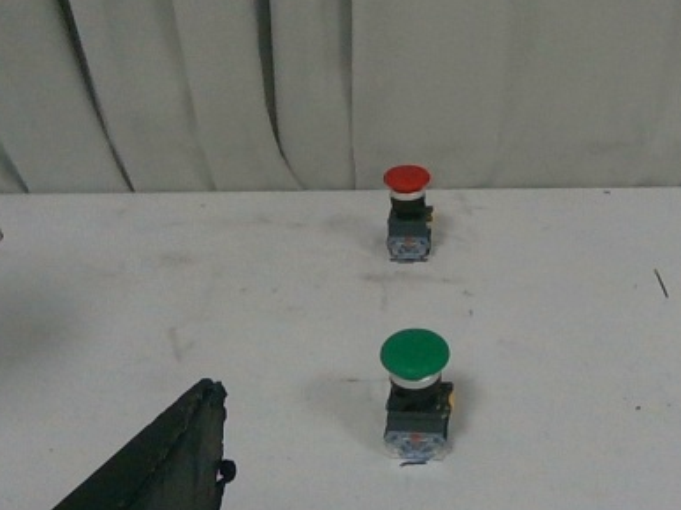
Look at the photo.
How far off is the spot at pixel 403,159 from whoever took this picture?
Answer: 67.9 centimeters
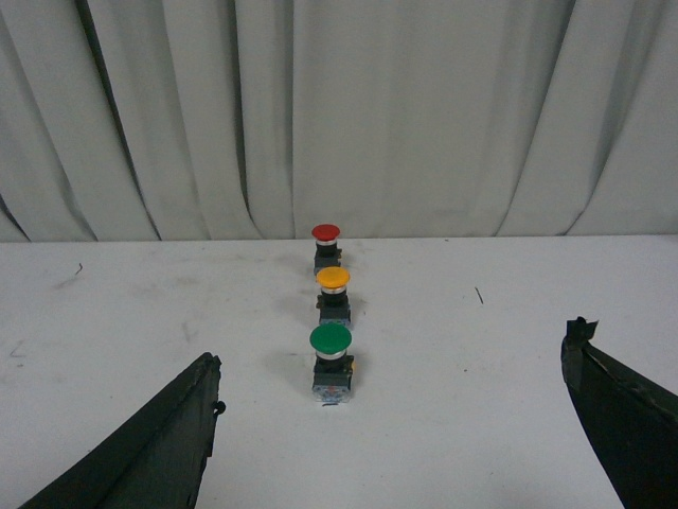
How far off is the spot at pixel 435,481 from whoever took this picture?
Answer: 34.7 centimeters
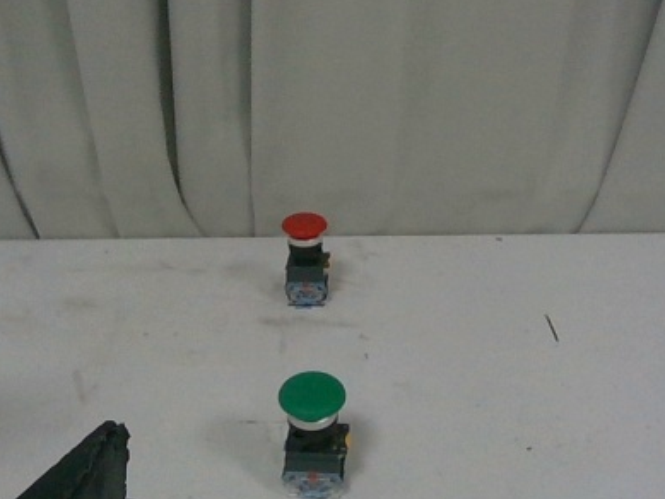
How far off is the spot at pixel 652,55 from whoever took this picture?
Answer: 57.8 centimeters
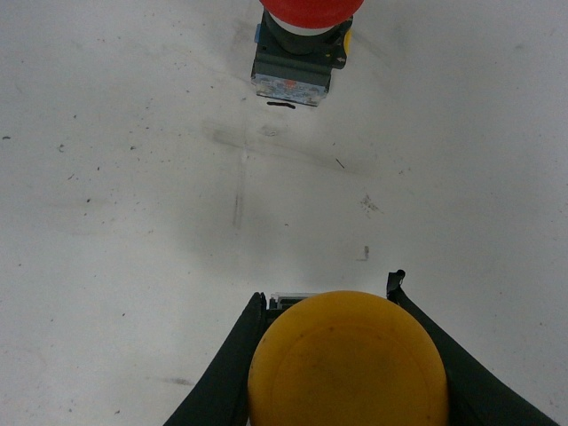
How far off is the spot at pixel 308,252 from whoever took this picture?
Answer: 17.8 centimeters
